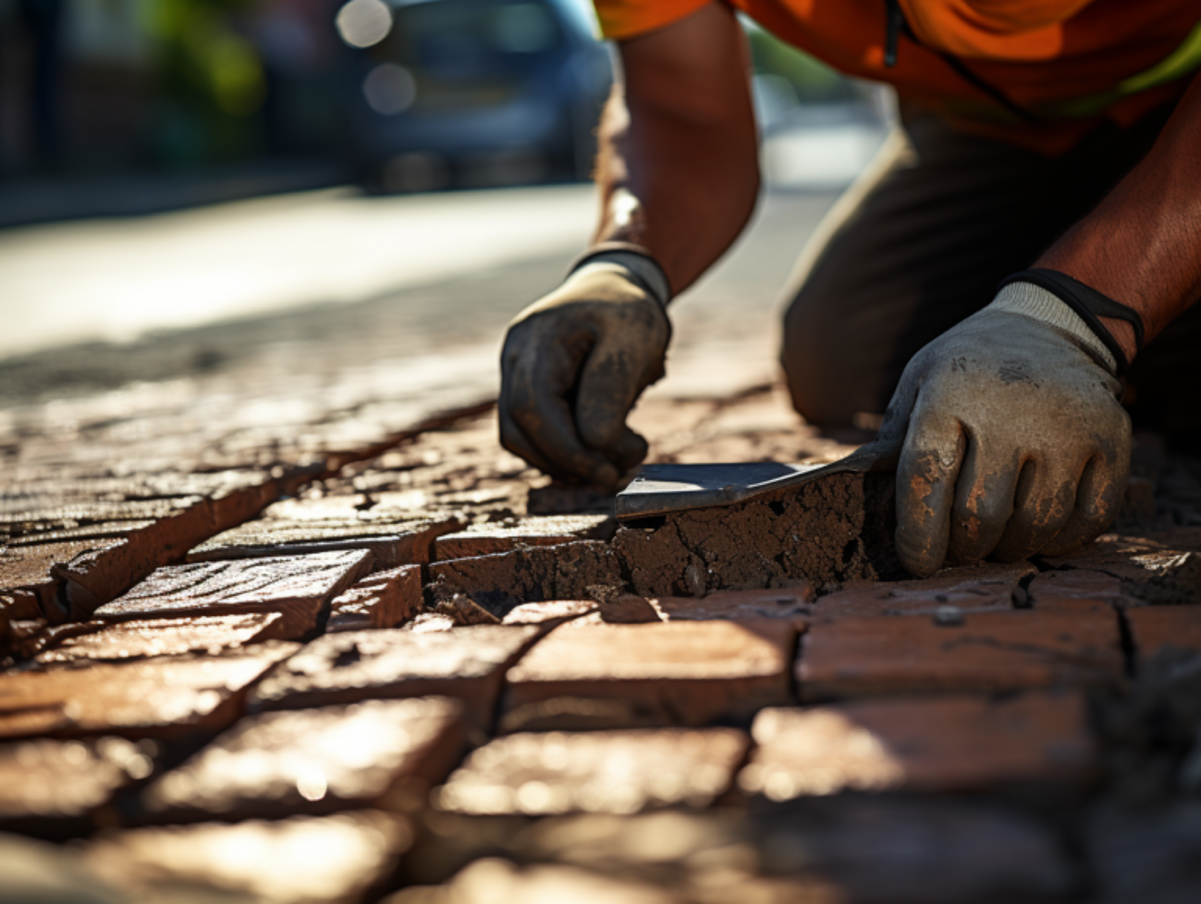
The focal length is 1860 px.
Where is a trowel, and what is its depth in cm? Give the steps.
Pixel: (732, 480)
Edge pixels: (616, 502), (895, 455)
Apparent span = sqrt((895 - 616)**2 + (502 - 455)**2) = 283 px
Physical span ~ 15.4 cm
Depth = focal length * physical span / apparent span = 1860 * 15.4 / 283 = 101.2 cm
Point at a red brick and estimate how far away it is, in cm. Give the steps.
Pixel: (920, 745)
Edge pixels: (754, 754), (1086, 735)
Apparent span = sqrt((1086 - 754)**2 + (754 - 735)**2) = 333 px
Physical span ~ 13.9 cm
Depth = focal length * physical span / apparent span = 1860 * 13.9 / 333 = 77.6 cm
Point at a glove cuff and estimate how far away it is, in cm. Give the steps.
Pixel: (1051, 316)
Edge pixels: (1001, 286), (1125, 362)
Apparent span = sqrt((1125 - 1001)**2 + (362 - 286)**2) = 145 px
Physical span ~ 8.1 cm
Depth = focal length * physical span / apparent span = 1860 * 8.1 / 145 = 103.9 cm
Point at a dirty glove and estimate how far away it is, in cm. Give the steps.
Pixel: (1007, 437)
Edge pixels: (926, 574), (1061, 277)
Apparent span = sqrt((1061 - 926)**2 + (574 - 277)**2) = 326 px
Physical span ~ 17.2 cm
Depth = focal length * physical span / apparent span = 1860 * 17.2 / 326 = 98.1 cm
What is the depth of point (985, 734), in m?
0.784
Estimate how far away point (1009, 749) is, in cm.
77.0
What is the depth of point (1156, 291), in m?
1.054
